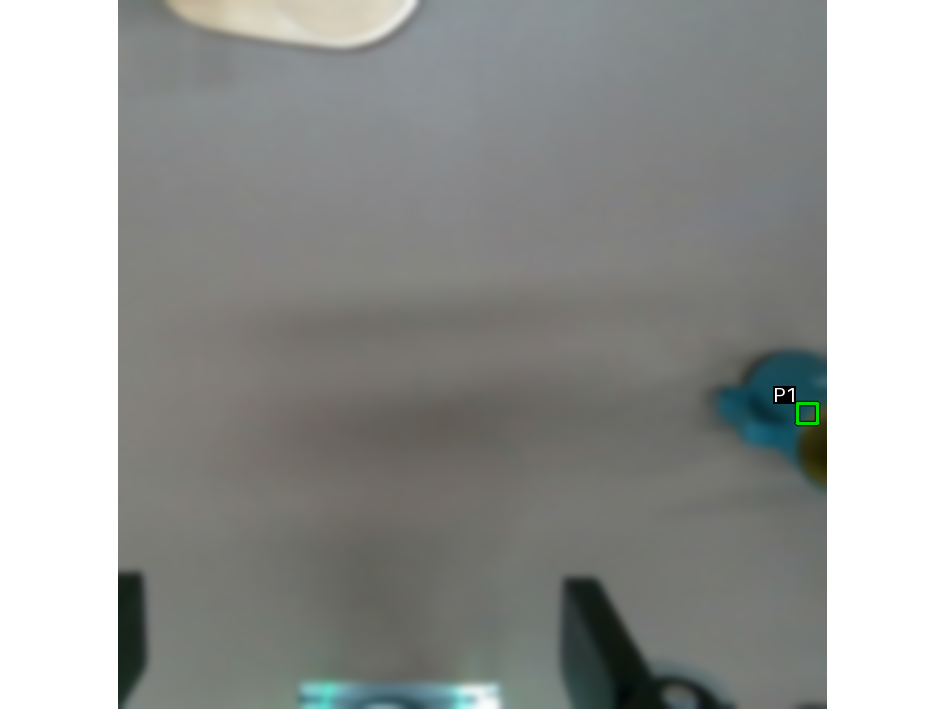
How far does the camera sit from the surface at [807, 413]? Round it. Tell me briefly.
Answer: I'd estimate 0.49 m.
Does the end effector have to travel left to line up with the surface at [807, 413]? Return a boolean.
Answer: false
